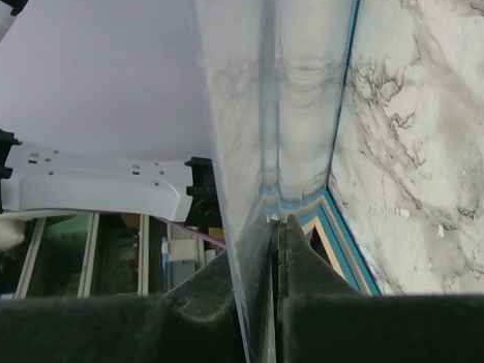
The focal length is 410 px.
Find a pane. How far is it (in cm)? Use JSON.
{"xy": [58, 265], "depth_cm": 248.2}
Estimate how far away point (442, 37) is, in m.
0.230
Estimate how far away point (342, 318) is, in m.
0.035
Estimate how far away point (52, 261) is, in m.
2.497
